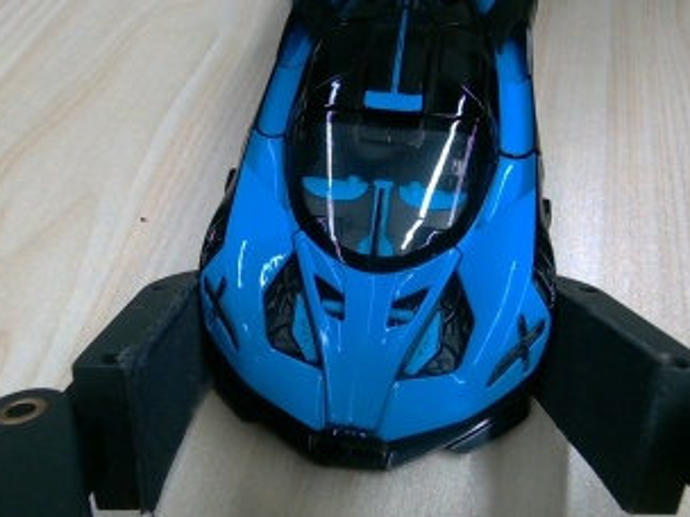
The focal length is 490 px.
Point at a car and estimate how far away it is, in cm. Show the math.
Pixel: (377, 273)
Endpoints: (205, 234), (548, 234)
Size in the image = 548 - 205 = 343 px
Physical size ≈ 6.1 cm
Distance from the camera = focal length * physical size / size in the image = 490 * 6.1 / 343 = 8.7 cm
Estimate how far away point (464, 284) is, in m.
0.081
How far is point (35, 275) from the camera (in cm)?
12.2
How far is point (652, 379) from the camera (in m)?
0.062
